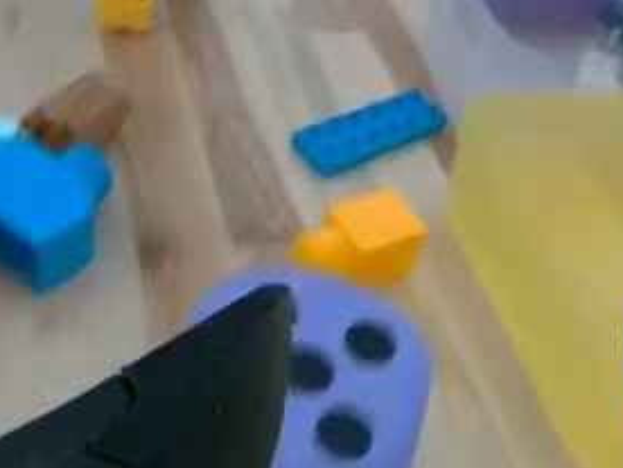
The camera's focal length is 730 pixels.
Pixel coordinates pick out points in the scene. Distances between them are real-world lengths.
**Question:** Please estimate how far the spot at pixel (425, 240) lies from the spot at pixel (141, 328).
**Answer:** 148mm.

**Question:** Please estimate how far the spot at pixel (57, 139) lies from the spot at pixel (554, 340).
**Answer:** 240mm.

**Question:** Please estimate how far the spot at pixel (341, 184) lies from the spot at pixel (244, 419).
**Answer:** 316mm.

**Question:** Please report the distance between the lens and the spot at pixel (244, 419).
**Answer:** 86mm.

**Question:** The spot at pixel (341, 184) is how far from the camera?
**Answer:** 398mm.

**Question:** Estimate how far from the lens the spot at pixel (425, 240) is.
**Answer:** 380mm.

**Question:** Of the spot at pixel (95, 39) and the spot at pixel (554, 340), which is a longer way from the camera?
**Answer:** The spot at pixel (95, 39).

